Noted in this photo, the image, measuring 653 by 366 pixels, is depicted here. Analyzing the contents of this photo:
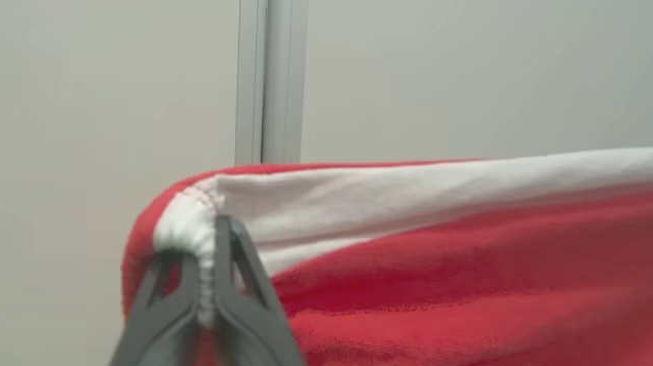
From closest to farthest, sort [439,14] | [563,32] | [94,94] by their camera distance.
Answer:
1. [94,94]
2. [439,14]
3. [563,32]

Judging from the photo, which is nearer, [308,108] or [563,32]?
[308,108]

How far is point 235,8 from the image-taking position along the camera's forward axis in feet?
1.442

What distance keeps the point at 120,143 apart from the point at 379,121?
26.5cm

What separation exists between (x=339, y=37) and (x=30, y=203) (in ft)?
1.057

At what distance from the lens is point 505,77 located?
24.32 inches

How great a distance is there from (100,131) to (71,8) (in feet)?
0.320

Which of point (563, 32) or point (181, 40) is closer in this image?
point (181, 40)

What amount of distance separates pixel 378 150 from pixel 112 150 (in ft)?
0.887

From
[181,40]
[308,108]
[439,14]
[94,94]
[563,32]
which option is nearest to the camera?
[94,94]

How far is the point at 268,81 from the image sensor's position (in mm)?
466

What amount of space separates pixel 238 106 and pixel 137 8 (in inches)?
4.70

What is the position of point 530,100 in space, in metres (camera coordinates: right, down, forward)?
(0.230, -0.094, 0.641)

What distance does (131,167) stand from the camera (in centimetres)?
39.6

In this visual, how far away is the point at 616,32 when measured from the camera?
2.272ft

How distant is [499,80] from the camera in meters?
0.614

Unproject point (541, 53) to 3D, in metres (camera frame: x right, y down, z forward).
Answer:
(0.242, -0.148, 0.639)

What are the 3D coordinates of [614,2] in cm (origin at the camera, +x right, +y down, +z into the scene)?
(34.3, -21.9, 68.7)

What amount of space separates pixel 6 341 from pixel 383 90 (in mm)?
418

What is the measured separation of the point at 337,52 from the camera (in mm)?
502

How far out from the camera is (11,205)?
13.56 inches

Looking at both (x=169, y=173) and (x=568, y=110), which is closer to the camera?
(x=169, y=173)

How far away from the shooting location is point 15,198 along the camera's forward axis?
34.6cm
